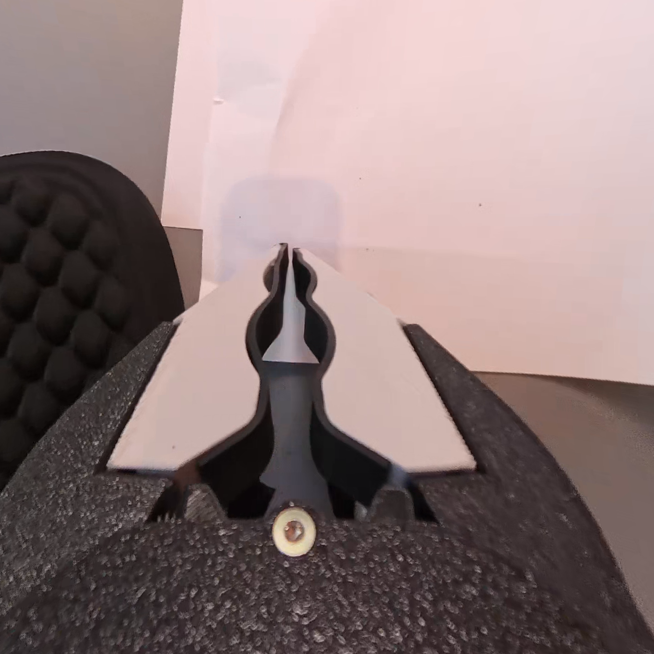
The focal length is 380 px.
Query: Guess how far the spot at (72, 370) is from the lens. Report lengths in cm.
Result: 12.9 cm
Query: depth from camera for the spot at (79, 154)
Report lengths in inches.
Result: 5.2 in
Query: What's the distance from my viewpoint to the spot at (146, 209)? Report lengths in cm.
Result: 13.5 cm
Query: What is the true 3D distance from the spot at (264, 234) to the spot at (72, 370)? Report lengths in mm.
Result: 87 mm
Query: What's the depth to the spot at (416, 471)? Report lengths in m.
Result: 0.068 m
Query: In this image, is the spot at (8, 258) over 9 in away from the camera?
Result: No
